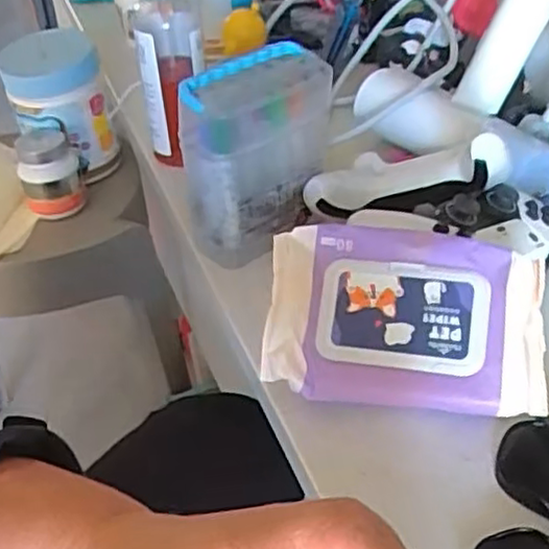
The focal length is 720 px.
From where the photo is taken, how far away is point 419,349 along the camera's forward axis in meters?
0.401

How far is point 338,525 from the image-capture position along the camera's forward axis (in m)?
0.180

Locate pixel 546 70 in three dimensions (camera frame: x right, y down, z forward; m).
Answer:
(0.260, -0.194, 0.687)

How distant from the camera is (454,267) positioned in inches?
16.20

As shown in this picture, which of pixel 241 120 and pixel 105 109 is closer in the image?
pixel 241 120

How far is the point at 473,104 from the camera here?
602 mm

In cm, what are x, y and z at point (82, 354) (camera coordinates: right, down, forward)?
(-32.9, 13.9, 124.1)

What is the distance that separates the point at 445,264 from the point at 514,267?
0.038 metres

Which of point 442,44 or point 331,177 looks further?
point 442,44

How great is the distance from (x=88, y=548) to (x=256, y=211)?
0.350m

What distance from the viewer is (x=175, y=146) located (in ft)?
2.153

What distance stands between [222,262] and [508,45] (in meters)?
0.285

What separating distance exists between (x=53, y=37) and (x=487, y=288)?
21.34 inches

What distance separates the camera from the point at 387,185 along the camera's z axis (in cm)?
54.8

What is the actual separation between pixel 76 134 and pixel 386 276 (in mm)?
440

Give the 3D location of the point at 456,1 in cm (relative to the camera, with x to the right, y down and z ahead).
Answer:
(17.7, -26.4, 70.7)

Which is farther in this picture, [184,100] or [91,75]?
[91,75]

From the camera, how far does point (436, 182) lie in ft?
1.738

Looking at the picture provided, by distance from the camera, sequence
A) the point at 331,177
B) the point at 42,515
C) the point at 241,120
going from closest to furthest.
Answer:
the point at 42,515
the point at 241,120
the point at 331,177

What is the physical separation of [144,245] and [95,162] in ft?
0.332

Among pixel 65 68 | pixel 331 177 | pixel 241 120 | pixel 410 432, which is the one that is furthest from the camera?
pixel 65 68

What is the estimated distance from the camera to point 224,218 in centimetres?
52.0

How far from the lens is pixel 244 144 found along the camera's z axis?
0.492 meters
